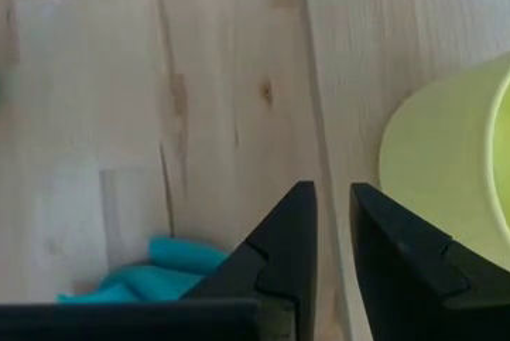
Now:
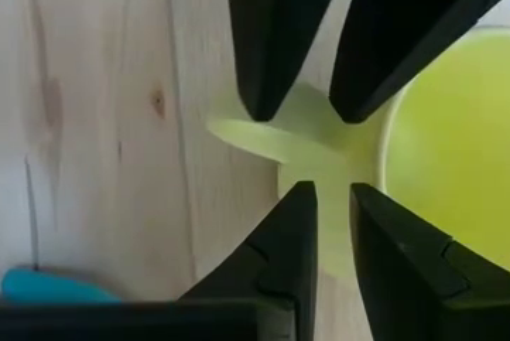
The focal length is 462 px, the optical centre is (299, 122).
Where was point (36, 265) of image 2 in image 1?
[172, 232]
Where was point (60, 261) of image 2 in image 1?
[191, 230]
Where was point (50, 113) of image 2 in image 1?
[178, 104]
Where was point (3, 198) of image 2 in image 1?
[144, 177]
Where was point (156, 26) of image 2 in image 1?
[262, 25]
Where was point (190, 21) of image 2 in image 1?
[323, 19]
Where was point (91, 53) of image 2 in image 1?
[209, 51]
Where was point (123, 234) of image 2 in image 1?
[241, 208]
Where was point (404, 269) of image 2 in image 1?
on the gripper
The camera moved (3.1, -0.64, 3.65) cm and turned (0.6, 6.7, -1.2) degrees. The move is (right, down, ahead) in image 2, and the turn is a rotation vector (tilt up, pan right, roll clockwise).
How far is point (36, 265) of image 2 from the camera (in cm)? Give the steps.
In image 1: (172, 232)
Lens distortion: small
Without the rotation = (172, 232) rotated by (-0.6, -6.7, 1.2) degrees = (109, 238)
Disparity in x = 109 - 36 = 73 px
Pixels from centre = 109 - 299 = -190 px
Depth = (focal length * move right - pixels from centre * move ahead) / disparity = (462 * 3.1 - (-190) * 3.65) / 73 = (1432.2 - (-693.5)) / 73 = 2125.7 / 73 = 29.1 cm
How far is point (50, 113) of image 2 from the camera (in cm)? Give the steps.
In image 1: (178, 104)
Lens distortion: small
Without the rotation = (178, 104) rotated by (-0.6, -6.7, 1.2) degrees = (119, 105)
Disparity in x = 119 - 50 = 69 px
Pixels from centre = 119 - 299 = -180 px
Depth = (focal length * move right - pixels from centre * move ahead) / disparity = (462 * 3.1 - (-180) * 3.65) / 69 = (1432.2 - (-657)) / 69 = 2089.2 / 69 = 30.3 cm
